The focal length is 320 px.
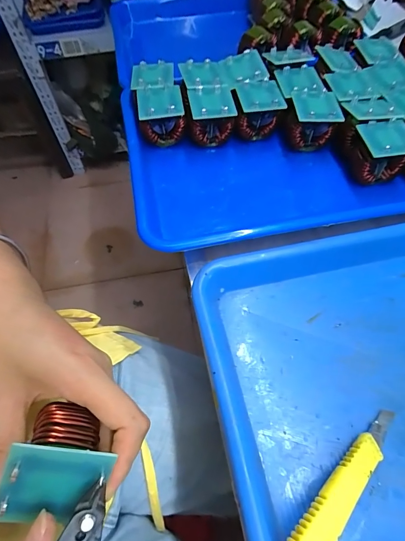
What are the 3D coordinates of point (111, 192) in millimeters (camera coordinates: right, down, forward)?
(-381, -318, 1391)

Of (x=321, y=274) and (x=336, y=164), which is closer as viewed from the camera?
(x=321, y=274)

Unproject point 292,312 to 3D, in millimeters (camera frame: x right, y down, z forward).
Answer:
(73, 36, 258)

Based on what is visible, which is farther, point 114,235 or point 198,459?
point 114,235

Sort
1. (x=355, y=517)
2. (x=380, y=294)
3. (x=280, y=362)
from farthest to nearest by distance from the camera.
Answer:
(x=380, y=294), (x=280, y=362), (x=355, y=517)

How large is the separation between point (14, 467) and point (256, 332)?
17.5 centimetres

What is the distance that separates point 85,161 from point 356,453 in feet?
5.062

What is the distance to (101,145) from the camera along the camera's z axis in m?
1.445

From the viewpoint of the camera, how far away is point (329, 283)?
0.272 m

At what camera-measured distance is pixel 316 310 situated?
0.259 m

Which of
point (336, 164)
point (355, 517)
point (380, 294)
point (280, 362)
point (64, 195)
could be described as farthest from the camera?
point (64, 195)

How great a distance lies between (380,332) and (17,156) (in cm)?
174.2

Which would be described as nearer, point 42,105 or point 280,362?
point 280,362

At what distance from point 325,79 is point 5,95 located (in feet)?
4.359

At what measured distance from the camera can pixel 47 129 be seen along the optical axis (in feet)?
4.518

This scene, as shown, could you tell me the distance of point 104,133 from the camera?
56.06 inches

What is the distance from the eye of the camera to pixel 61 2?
1.211m

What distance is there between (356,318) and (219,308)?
112 millimetres

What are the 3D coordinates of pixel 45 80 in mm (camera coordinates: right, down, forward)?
(-547, -653, 1203)

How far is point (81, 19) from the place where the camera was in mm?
1133

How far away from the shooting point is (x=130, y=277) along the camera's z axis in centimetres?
119.2

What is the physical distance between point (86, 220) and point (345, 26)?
3.821 ft

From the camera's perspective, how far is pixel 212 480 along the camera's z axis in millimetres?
318
